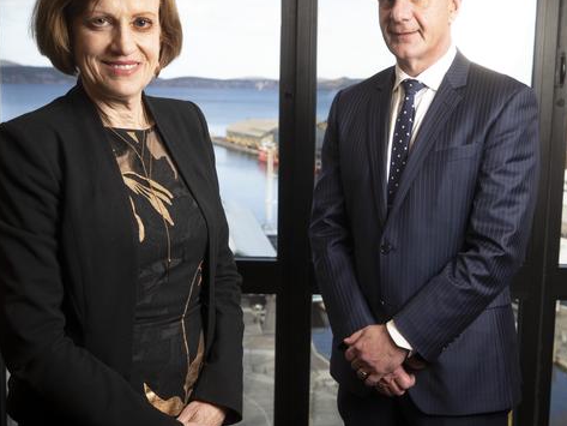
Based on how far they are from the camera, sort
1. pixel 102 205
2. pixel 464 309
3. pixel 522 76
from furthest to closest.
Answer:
pixel 522 76, pixel 464 309, pixel 102 205

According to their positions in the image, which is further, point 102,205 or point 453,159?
point 453,159

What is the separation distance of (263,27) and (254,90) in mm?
220

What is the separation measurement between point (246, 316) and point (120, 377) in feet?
5.15

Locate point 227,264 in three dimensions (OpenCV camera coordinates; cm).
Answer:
(-11, 10, 151)

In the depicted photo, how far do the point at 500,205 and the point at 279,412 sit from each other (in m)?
1.37

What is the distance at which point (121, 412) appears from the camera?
1177 millimetres

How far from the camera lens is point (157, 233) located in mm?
1257

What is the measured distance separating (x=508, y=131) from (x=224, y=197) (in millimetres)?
1226

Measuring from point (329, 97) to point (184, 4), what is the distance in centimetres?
59

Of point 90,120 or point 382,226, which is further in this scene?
point 382,226

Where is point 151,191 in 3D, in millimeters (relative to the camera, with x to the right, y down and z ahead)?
(-229, -37, 1283)

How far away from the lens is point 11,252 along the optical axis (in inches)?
44.9

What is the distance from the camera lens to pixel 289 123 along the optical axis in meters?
2.58

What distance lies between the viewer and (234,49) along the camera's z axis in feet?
8.44

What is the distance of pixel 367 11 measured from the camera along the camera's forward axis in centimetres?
254

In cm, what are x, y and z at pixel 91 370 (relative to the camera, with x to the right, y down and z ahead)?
(-30, 25, 117)

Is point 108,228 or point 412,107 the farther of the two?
point 412,107

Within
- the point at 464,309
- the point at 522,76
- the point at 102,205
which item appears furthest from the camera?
the point at 522,76

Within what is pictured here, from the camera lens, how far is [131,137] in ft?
4.30

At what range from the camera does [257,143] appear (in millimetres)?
2663

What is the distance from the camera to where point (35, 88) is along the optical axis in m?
2.60

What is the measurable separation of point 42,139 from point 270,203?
1.53 meters
